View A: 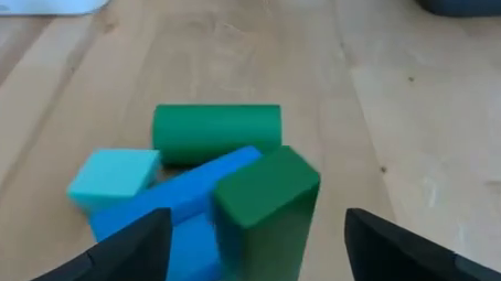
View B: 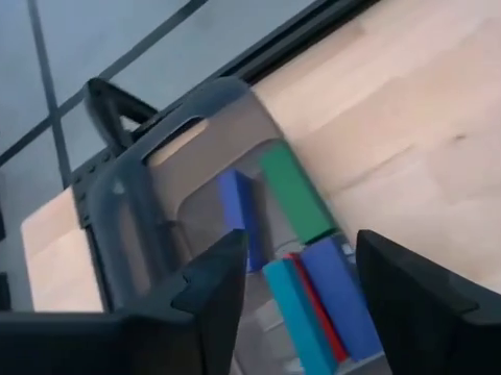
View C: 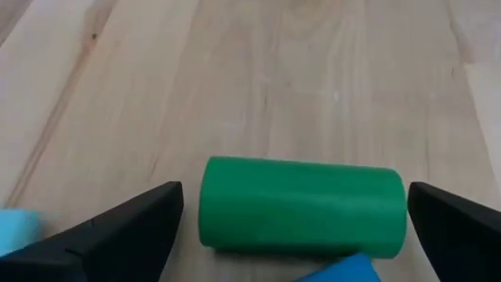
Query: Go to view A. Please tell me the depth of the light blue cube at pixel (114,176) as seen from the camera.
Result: 156 millimetres
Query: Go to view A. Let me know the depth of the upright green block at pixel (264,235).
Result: 85 millimetres
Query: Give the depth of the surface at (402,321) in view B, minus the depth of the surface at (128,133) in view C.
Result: -60 millimetres
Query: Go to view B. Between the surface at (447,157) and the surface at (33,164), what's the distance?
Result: 2099 millimetres
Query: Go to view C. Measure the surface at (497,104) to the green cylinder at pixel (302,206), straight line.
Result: 114 millimetres
